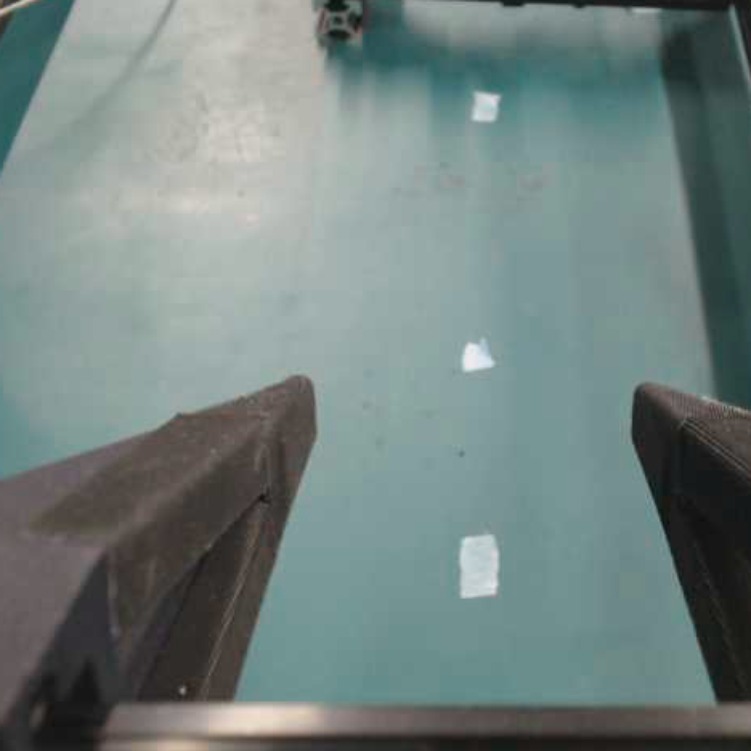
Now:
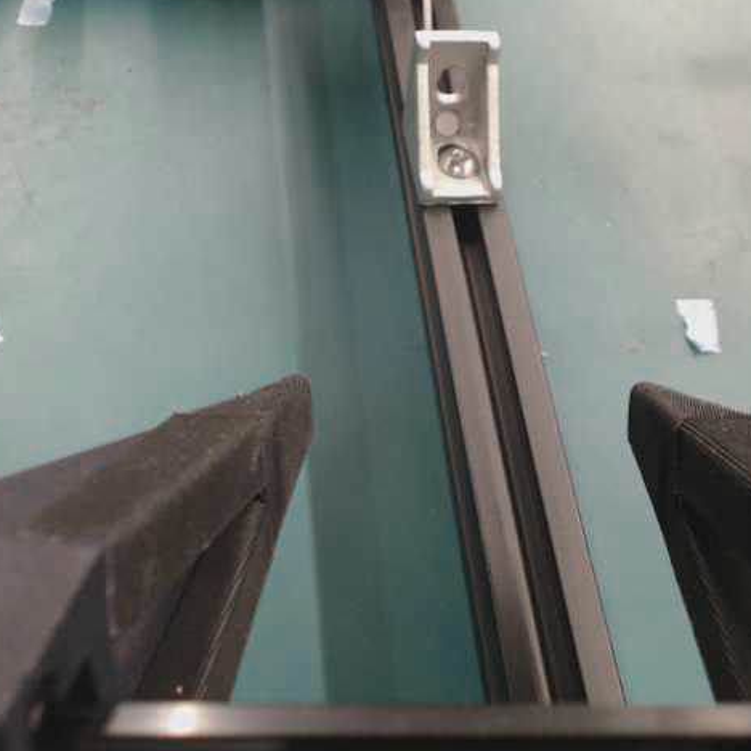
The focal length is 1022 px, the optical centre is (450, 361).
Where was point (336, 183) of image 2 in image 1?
[730, 253]
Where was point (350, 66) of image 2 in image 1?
[734, 155]
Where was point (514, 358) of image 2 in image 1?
out of view
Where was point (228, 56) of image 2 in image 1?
[635, 146]
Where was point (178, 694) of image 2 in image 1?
on the gripper
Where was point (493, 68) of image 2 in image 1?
out of view
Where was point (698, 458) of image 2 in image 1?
on the gripper
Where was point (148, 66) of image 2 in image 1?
[574, 154]
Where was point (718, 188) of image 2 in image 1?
out of view
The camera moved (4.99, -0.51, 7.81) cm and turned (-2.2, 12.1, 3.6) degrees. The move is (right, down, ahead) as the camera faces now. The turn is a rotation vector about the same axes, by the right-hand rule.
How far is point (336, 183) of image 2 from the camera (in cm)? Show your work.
In image 1: (730, 253)
Lens distortion: small
Without the rotation = (730, 253) rotated by (2.2, -12.1, -3.6) degrees = (500, 207)
Disparity in x = 500 - 336 = 164 px
Pixels from centre = 500 - 450 = 50 px
Depth = (focal length · move right - pixels from centre · move ahead) / disparity = (1022 · 4.99 - 50 · 7.81) / 164 = (5099.78 - 390.5) / 164 = 4709.28 / 164 = 28.7 cm
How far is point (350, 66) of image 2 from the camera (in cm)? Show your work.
In image 1: (734, 155)
Lens distortion: small
Without the rotation = (734, 155) rotated by (2.2, -12.1, -3.6) degrees = (499, 111)
Disparity in x = 499 - 350 = 149 px
Pixels from centre = 499 - 450 = 49 px
Depth = (focal length · move right - pixels from centre · move ahead) / disparity = (1022 · 4.99 - 49 · 7.81) / 149 = (5099.78 - 382.69) / 149 = 4717.09 / 149 = 31.7 cm
